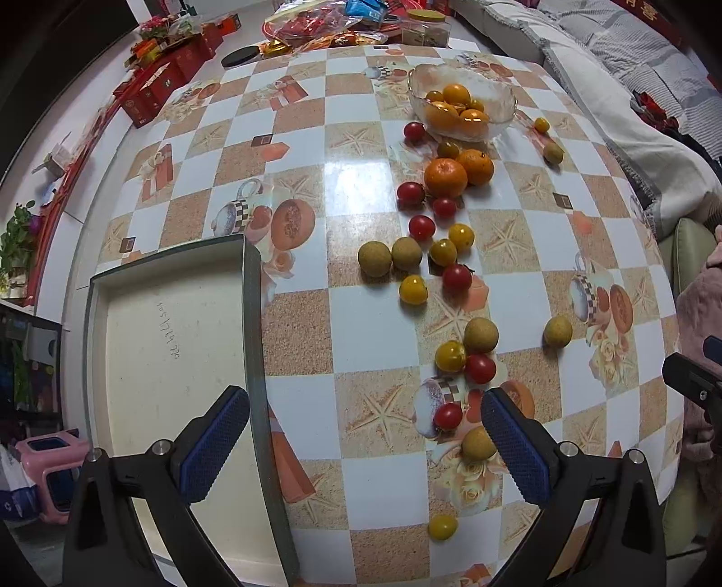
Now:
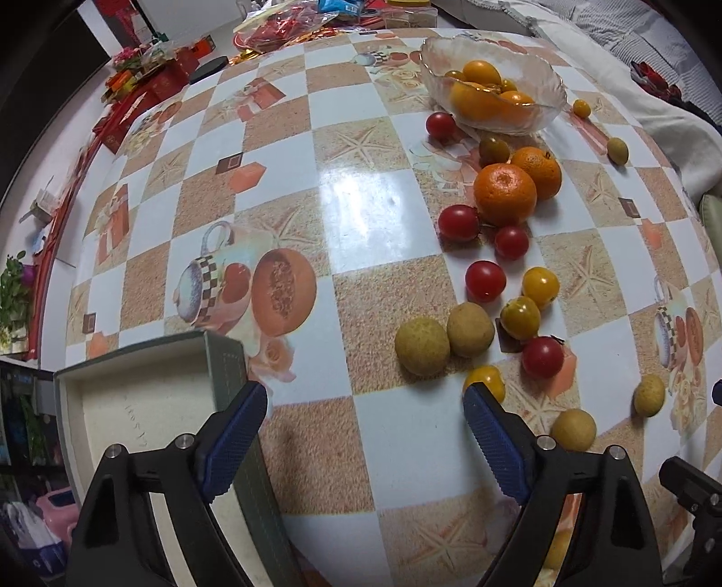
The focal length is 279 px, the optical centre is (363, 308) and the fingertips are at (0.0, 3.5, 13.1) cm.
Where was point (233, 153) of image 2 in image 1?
[265, 133]
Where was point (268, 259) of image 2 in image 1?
[285, 205]
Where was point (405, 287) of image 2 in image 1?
[371, 228]
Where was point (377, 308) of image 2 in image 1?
[351, 238]
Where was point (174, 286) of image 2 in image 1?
[213, 218]
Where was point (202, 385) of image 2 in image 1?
[232, 278]
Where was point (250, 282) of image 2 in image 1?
[271, 217]
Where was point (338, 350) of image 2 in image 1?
[323, 261]
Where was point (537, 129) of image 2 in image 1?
[489, 138]
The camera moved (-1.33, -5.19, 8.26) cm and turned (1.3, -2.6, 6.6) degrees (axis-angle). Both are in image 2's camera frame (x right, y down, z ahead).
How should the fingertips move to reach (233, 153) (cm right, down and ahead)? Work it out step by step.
Match in image 1: (265, 133)
Lens distortion: too large to triangulate
Estimated depth ≈ 19.5 cm
Right of the camera ≈ -11.2 cm
Down from the camera ≈ -13.4 cm
Offset = (right, down, depth) − fingertips = (-11.2, -13.4, 19.5) − (0.0, 3.5, 13.1) = (-11.2, -16.9, 6.4) cm
If I closed now, would that point be between the fingertips? no
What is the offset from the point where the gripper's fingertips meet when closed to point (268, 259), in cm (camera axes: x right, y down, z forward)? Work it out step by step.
Match in image 1: (285, 205)
Lens distortion: too large to triangulate
Estimated depth ≈ 16.2 cm
Right of the camera ≈ -5.8 cm
Down from the camera ≈ -3.0 cm
Offset = (right, down, depth) − fingertips = (-5.8, -3.0, 16.2) − (0.0, 3.5, 13.1) = (-5.8, -6.5, 3.1) cm
If I closed now, would that point be between the fingertips? no
